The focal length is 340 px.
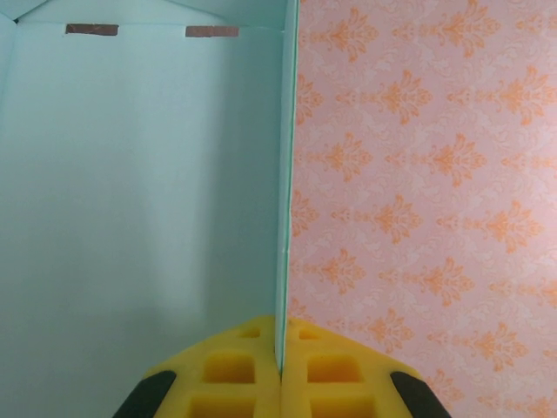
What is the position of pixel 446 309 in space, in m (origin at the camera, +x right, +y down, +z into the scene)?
(0.198, 0.125, 0.408)

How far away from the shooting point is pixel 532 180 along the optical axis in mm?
368

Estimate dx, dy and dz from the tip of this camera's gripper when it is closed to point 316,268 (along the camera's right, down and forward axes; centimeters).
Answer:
(4.4, 4.6, 34.9)

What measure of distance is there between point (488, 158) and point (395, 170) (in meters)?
0.10

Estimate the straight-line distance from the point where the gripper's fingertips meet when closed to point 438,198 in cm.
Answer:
35.5

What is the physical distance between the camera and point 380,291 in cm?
42.5

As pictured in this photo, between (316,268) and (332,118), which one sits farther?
(316,268)

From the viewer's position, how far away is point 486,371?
0.40 meters

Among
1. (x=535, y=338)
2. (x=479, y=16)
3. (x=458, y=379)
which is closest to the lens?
(x=479, y=16)

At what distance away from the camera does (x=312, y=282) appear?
44.6 centimetres

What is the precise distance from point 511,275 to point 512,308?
1.55 inches

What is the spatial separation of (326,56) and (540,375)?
44.8 centimetres

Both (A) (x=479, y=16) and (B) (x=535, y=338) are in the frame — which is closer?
(A) (x=479, y=16)

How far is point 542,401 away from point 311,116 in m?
0.43

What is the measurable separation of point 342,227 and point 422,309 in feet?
0.46

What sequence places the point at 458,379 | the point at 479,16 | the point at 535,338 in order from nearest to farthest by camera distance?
the point at 479,16 → the point at 535,338 → the point at 458,379

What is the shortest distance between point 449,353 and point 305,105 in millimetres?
351

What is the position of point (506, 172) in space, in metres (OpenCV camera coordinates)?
(0.249, -0.037, 0.374)

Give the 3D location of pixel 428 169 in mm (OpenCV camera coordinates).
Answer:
(170, -43, 394)

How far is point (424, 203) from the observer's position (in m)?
0.40

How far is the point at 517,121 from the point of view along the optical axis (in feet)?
1.20

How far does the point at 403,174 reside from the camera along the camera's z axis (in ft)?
1.32

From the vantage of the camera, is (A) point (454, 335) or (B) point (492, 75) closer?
(B) point (492, 75)

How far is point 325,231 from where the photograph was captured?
1.421ft

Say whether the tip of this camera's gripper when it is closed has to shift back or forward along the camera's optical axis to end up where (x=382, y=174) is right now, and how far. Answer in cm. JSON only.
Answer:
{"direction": "forward", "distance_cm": 31.4}

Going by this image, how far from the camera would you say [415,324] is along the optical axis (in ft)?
1.38

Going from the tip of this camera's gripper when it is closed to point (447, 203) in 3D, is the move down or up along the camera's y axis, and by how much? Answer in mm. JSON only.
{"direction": "up", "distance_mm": 38}
